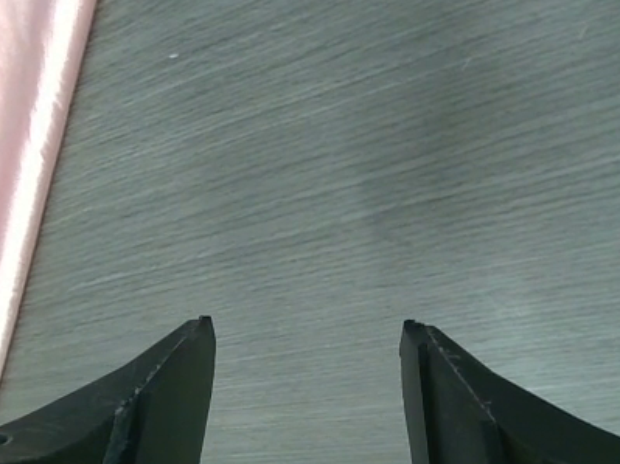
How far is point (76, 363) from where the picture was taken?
13.10 inches

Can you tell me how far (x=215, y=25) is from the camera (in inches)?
10.09

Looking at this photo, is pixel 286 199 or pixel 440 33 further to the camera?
pixel 286 199

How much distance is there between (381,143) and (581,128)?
7.2 centimetres

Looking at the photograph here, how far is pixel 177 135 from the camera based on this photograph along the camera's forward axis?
275mm

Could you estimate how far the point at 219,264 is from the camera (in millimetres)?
282

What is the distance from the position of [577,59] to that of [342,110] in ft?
0.28

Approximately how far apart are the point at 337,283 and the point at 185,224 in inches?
3.06

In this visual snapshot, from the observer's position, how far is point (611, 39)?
0.20 m

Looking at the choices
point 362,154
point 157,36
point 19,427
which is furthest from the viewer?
point 157,36

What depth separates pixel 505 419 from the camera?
0.279 ft

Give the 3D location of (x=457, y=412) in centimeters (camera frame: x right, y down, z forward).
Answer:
(2.5, 3.0, 10.0)

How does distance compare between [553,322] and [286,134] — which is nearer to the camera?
[553,322]

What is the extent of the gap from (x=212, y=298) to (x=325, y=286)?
0.194 ft

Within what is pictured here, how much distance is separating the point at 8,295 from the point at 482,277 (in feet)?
0.85

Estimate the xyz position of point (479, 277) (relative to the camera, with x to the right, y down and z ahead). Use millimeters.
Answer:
(66, 18, 236)

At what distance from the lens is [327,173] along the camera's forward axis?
9.91 inches

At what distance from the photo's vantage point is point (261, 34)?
0.25 metres

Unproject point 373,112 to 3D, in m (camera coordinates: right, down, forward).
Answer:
(0.025, -0.046, 0.239)

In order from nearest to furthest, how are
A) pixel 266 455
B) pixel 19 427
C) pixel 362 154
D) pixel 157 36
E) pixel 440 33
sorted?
1. pixel 19 427
2. pixel 440 33
3. pixel 362 154
4. pixel 157 36
5. pixel 266 455

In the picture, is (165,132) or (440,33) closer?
(440,33)

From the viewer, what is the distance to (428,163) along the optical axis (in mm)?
235

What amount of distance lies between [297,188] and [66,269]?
0.14 meters
